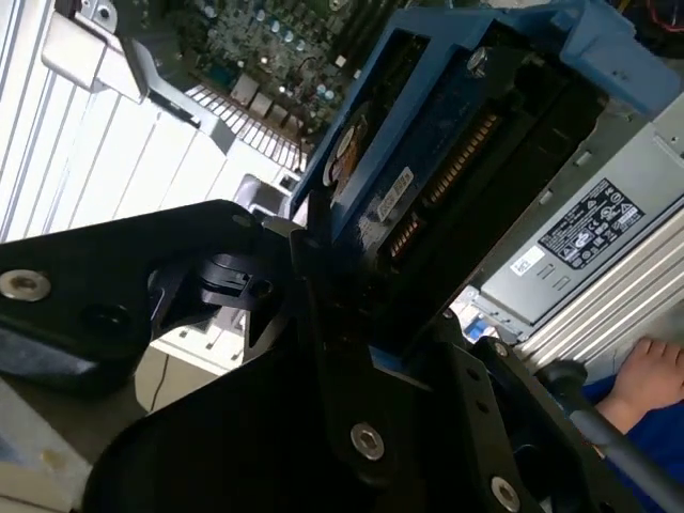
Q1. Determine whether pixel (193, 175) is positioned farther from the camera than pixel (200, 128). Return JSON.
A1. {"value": true}

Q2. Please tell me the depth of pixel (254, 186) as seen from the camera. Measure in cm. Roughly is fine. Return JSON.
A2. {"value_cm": 47}

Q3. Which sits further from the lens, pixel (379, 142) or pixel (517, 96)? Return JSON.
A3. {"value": "pixel (379, 142)"}

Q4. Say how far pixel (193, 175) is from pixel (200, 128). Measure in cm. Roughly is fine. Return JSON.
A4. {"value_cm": 19}

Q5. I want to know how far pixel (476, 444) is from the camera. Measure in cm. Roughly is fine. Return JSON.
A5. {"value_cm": 8}

